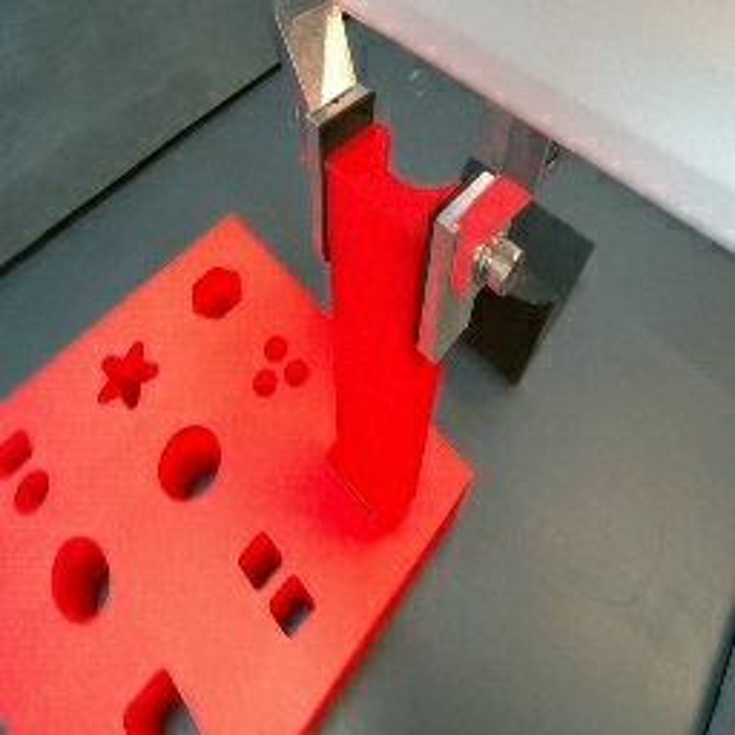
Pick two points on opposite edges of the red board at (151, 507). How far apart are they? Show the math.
Actual size ≈ 22.7 cm
Edge pixels: (32, 379), (329, 698)
Size in the image = √((329 - 32)² + (698 - 379)²) = 436 px
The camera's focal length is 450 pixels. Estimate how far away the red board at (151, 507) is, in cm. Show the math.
Depth = focal length · actual size / size in the image = 450 · 22.7 / 436 = 23.4 cm
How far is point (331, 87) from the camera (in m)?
0.12
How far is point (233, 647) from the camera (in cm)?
21.6
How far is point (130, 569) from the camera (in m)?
0.23
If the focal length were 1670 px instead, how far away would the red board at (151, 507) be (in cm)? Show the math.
Depth = focal length · actual size / size in the image = 1670 · 22.7 / 436 = 86.9 cm
